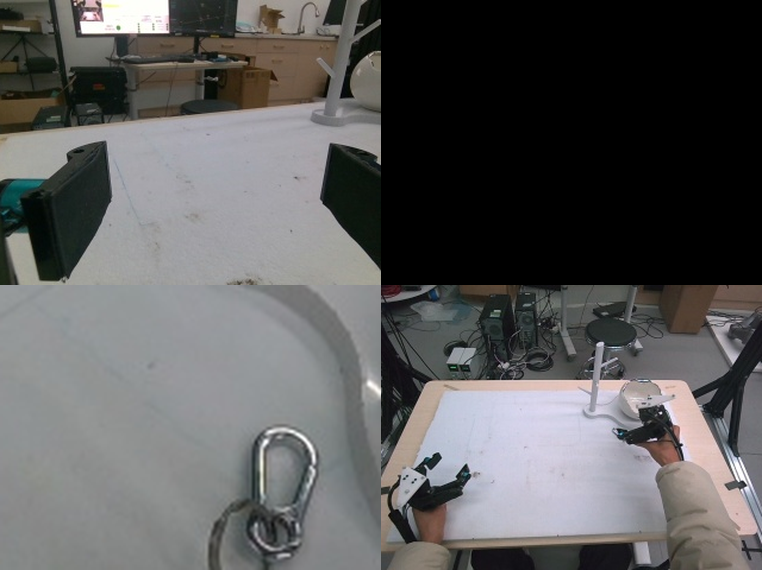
Next, the distance between the point at (6, 316) and the point at (171, 341). (in m) 0.063 meters
Which one is closer to the lens, the point at (316, 546) or the point at (6, 316), in this image? the point at (316, 546)
The point at (330, 325) is how far from the point at (286, 382) in m? 0.030 meters
Given the point at (215, 519) and the point at (171, 341), return the one closer to the camera. the point at (215, 519)
Camera distance of the point at (286, 382) in m? 0.221 meters
Tell me the distance from the viewpoint to the point at (338, 480). (in m) 0.205 meters
What's the straight distance from the point at (215, 519) over to the point at (316, 546) in m? 0.034 meters
